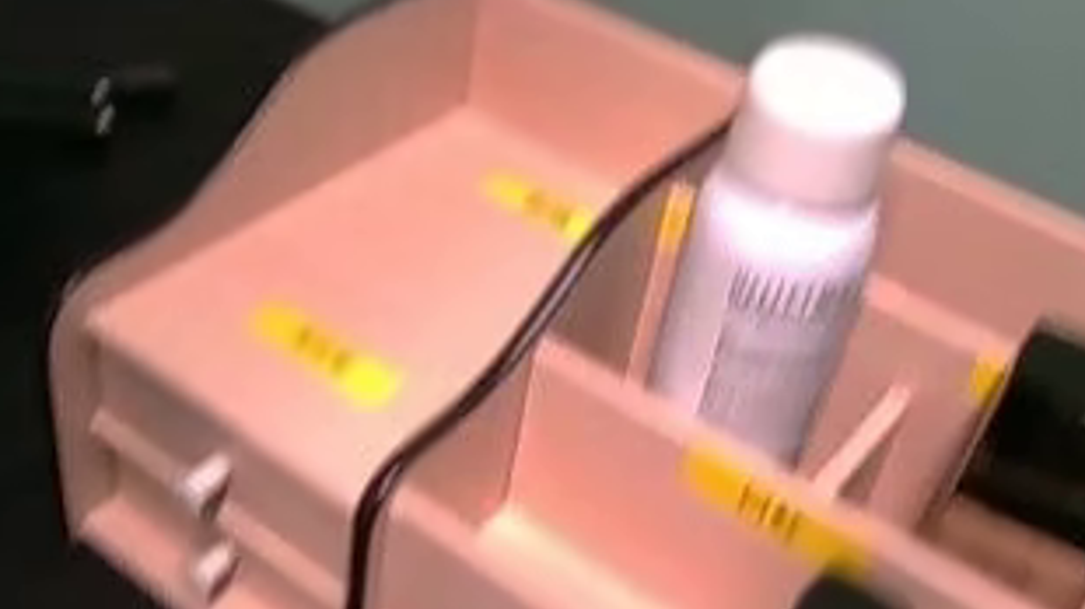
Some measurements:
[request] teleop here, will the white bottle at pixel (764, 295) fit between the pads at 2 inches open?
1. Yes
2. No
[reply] 1
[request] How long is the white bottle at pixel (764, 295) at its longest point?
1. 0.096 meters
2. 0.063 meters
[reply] 1
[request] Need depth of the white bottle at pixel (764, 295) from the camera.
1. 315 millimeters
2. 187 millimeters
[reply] 1
